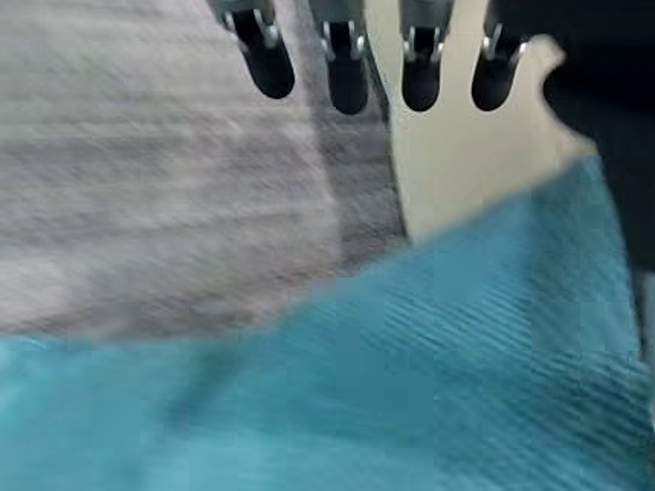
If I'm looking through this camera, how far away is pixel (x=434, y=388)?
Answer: 10.3 centimetres
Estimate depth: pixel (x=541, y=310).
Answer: 10.0 centimetres
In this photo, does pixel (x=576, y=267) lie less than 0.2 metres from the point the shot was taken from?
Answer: Yes
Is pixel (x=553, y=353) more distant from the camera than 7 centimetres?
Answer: Yes
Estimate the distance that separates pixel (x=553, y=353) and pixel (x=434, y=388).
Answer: 2.7 centimetres
